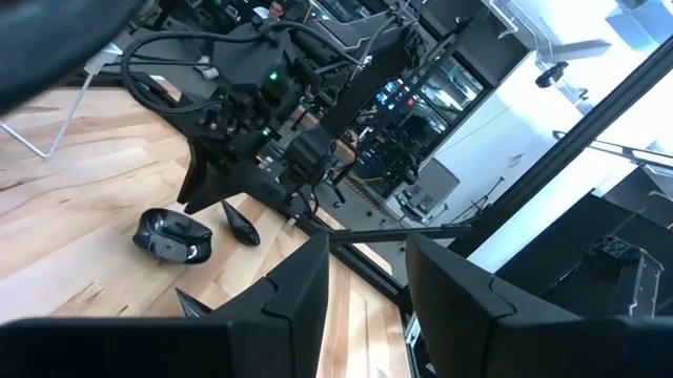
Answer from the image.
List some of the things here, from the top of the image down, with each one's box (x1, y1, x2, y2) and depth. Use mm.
1. gray office chair: [394, 159, 460, 225], 3615 mm
2. black bowl: [132, 208, 212, 265], 394 mm

